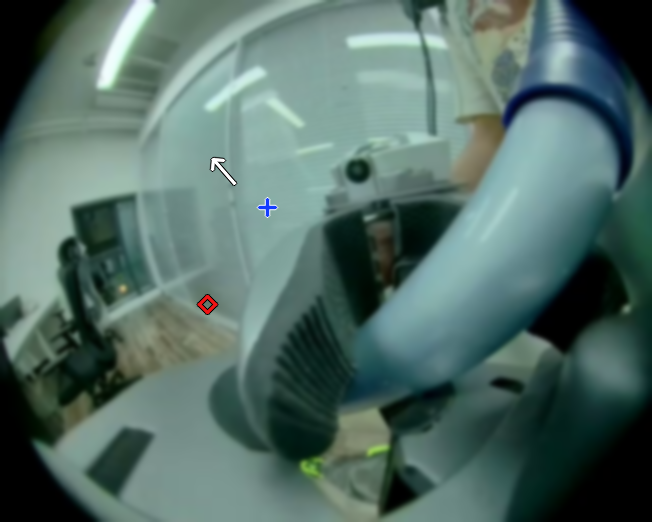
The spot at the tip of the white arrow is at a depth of 790 millimetres.
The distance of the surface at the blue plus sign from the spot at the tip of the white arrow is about 596 millimetres.
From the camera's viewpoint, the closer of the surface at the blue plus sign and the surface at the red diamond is the surface at the blue plus sign.
